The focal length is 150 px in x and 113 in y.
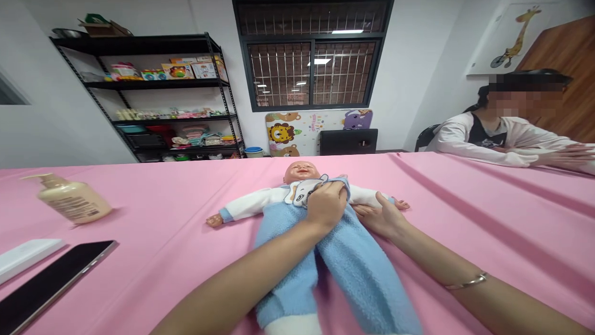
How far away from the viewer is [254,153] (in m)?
2.165

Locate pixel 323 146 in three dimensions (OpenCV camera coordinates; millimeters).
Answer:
(411, -443, 2419)

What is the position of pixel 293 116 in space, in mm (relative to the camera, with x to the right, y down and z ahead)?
(-58, -945, 2111)

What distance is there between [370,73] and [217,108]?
207.1 centimetres

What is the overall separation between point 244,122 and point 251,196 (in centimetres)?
210.1

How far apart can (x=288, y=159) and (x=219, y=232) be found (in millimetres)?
510

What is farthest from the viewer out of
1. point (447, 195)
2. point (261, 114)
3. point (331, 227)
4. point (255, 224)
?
point (261, 114)

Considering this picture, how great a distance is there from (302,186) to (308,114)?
6.960ft

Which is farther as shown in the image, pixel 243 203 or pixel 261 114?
pixel 261 114

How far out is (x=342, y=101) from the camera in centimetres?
234.3

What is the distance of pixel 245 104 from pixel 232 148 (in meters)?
0.816

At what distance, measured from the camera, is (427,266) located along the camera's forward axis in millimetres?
234

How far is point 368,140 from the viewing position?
100.79 inches

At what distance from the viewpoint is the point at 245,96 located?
1939mm

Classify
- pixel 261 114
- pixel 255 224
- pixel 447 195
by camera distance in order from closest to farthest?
pixel 255 224, pixel 447 195, pixel 261 114

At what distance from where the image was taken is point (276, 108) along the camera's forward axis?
2.121m

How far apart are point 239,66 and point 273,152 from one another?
146.4 centimetres

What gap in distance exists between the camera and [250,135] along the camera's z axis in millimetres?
2230

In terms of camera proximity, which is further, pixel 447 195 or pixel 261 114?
pixel 261 114

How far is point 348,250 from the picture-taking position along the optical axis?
9.10 inches

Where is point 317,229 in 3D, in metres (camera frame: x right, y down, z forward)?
(0.031, 0.127, 0.241)

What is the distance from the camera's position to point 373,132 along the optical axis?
2.448 m
